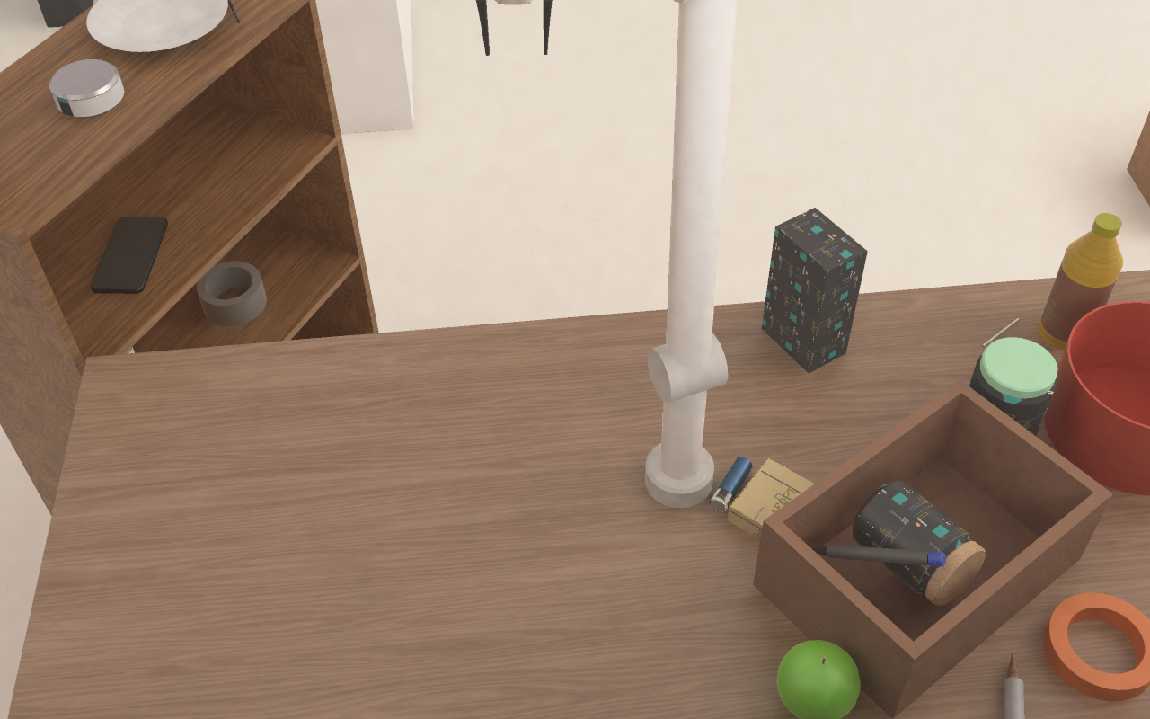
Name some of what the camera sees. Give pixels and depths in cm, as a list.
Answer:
- bottle (1083, 279): 150.2 cm
- jar (919, 531): 125.6 cm

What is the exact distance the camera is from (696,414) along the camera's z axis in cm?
133.8

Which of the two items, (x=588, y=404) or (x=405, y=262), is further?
(x=405, y=262)

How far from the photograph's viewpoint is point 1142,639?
4.228 feet

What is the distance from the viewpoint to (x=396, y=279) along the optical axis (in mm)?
2876

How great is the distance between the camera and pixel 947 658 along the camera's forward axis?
125.3 cm

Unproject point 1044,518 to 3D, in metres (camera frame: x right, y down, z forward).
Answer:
(0.510, 0.172, 1.375)

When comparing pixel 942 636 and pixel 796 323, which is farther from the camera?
pixel 796 323

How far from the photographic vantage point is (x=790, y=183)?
3078mm

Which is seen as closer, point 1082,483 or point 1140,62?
point 1082,483

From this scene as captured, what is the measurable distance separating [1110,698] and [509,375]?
761 mm

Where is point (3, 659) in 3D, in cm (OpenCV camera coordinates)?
(-101.4, 53.1, 224.2)

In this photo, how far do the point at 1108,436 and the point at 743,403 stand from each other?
1.346 ft

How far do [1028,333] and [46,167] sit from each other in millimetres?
1235

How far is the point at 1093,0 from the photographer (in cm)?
359.4

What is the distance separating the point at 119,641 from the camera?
1331 millimetres

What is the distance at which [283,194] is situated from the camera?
189.6cm

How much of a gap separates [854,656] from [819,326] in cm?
41.7
